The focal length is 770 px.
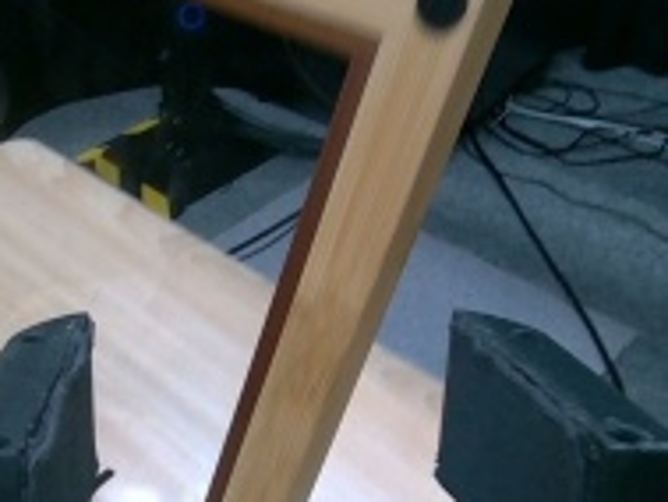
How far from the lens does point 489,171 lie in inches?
69.06

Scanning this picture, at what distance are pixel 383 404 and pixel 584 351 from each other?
1.016 meters

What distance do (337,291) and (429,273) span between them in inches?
52.49

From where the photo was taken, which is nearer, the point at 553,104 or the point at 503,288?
the point at 503,288

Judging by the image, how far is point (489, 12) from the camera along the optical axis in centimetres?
15.6

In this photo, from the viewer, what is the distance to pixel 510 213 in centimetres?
164.2

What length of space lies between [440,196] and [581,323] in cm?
41.3

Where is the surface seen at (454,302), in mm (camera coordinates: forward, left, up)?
(1440, -210, -95)

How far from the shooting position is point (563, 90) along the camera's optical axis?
2.022m

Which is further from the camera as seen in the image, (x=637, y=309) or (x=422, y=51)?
(x=637, y=309)

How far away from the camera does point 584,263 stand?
5.047ft

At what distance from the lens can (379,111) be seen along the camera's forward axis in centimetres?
16.6

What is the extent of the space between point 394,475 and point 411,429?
0.031 metres

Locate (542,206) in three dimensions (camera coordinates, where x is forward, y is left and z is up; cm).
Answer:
(166.6, -41.3, 8.6)

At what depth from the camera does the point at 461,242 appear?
156.6 cm

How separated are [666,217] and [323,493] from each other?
1443 mm

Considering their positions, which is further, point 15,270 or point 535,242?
point 535,242

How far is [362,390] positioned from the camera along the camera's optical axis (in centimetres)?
43.1

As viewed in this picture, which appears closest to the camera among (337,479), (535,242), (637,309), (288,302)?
(288,302)

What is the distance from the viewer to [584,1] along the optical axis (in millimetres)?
2038

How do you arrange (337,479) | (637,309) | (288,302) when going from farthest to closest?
(637,309)
(337,479)
(288,302)

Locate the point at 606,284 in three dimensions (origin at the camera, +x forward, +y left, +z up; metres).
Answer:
(1.495, -0.485, -0.065)

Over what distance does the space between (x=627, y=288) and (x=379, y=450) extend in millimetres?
1194
